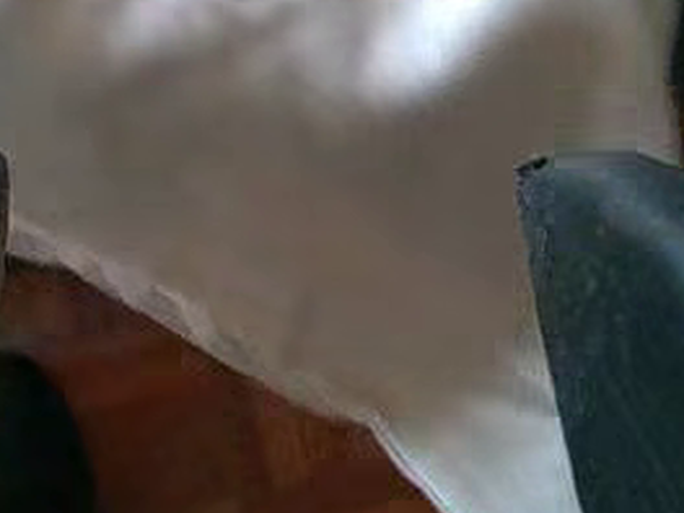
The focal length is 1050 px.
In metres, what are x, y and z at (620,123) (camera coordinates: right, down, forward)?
(0.039, -0.019, 0.152)

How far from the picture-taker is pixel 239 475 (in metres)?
0.789

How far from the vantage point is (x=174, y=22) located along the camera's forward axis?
13.4 cm

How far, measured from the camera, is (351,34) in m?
0.135

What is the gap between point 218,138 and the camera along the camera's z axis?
15.5cm

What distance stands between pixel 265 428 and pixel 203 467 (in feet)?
0.174

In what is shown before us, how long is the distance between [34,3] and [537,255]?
0.241ft

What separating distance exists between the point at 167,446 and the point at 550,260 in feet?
2.303

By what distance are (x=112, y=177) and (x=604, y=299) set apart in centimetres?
10.1

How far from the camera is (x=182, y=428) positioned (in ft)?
2.540

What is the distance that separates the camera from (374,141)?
0.150m

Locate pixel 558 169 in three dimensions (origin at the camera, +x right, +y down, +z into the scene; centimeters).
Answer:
(2.0, -0.8, 10.1)

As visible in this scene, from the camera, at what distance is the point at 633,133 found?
6.09 inches

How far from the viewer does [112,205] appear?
0.575 ft

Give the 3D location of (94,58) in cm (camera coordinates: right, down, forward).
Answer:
(-3.5, -2.8, 14.2)

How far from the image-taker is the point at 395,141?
0.486ft
